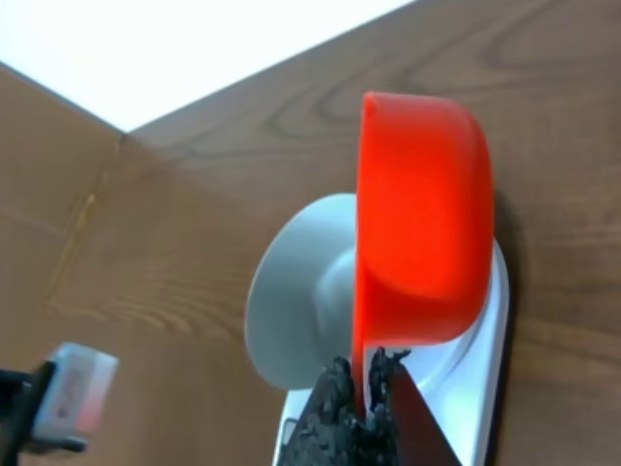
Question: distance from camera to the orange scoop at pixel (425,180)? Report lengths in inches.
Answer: 4 in

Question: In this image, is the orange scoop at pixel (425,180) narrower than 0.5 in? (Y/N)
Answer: N

